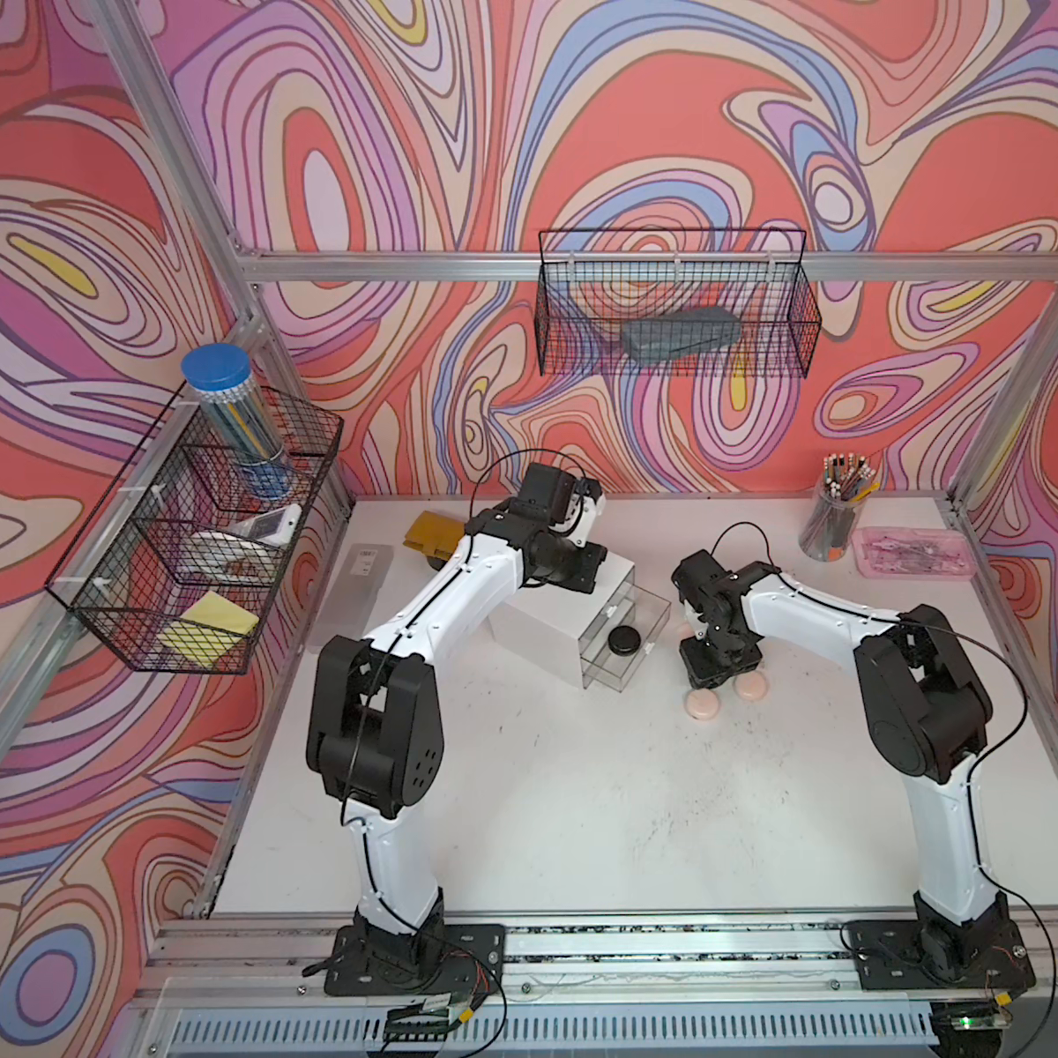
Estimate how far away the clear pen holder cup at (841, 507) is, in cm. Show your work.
Opposite edges: (827, 561), (855, 453)
Physical size ≈ 19.1 cm
Apparent size = √((855 − 827)² + (561 − 453)²) = 112 px
Focal length ≈ 650 px
Depth = focal length × physical size / apparent size = 650 × 19.1 / 112 = 110.8 cm
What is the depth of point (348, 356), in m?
1.03
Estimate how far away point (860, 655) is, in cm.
55.6
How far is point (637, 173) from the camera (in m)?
0.85
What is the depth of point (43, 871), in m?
0.62
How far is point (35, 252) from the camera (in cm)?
61.3
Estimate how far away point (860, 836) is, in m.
0.85
